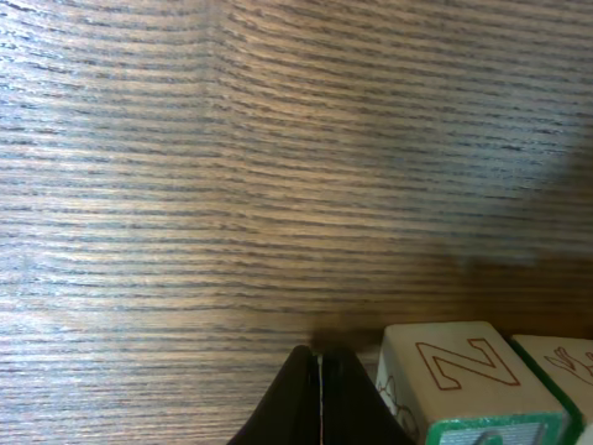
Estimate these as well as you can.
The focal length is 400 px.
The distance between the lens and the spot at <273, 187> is 3.4 in.
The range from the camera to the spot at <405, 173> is 3.4 in.
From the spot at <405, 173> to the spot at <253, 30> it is 1.7 in.
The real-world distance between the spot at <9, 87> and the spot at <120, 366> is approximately 2.5 in.
